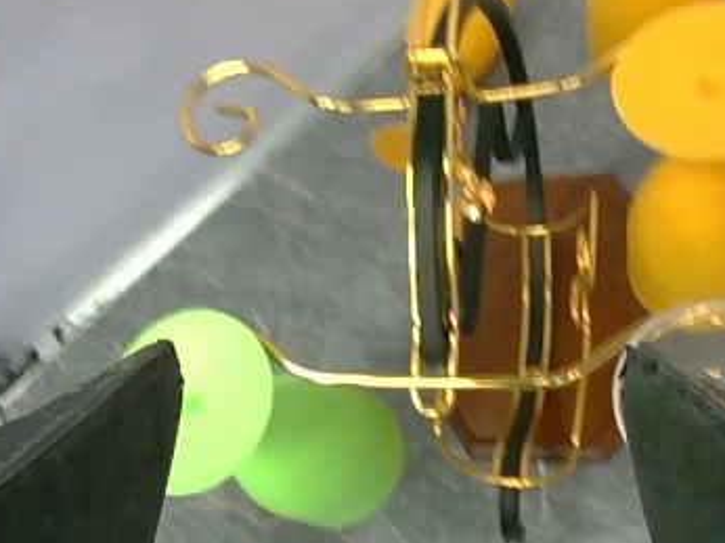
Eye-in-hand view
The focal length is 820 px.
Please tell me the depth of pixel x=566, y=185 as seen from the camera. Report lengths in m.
0.609 meters

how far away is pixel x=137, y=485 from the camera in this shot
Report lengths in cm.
12.8 centimeters

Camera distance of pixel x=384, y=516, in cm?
55.9 centimeters

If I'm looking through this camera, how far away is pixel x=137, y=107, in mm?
734 millimeters

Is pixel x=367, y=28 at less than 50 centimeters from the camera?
no

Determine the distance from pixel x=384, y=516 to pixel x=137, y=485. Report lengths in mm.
455 millimeters

